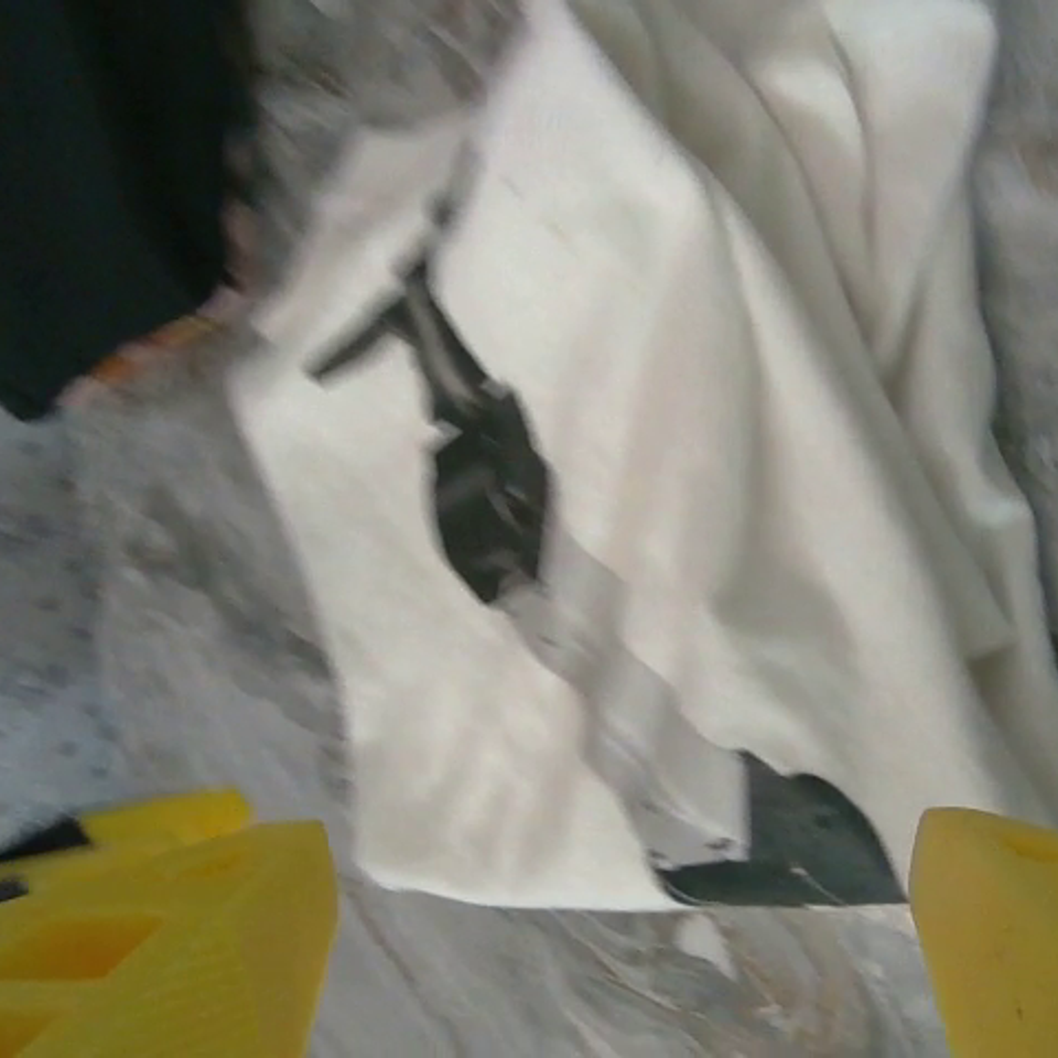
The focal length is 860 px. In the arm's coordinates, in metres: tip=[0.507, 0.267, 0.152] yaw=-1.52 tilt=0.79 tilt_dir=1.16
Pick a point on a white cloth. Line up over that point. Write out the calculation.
White cloth: pixel (706, 252)
Spot straight below the gripper: (965, 660)
Offset right in the image: about -0.047 m
Offset up in the image: about 0.081 m
Image right, in the arm's axes = (cos(yaw), sin(yaw)) = (cos(-1.52), sin(-1.52)) = (0.051, -0.999)
Image up, in the arm's axes = (-sin(yaw), cos(yaw)) = (0.999, 0.051)
Move = offset right * image right + offset up * image up = -0.047 * (0.051, -0.999) + 0.081 * (0.999, 0.051) = (0.079, 0.051) m
New position = tip + move = (0.507, 0.267) + (0.079, 0.051) = (0.586, 0.318) m
Length of the move = sqrt(0.079^2 + 0.051^2) = 0.094 m
Lined up already (within 0.02 m)? 0.094 >= 0.02, so no
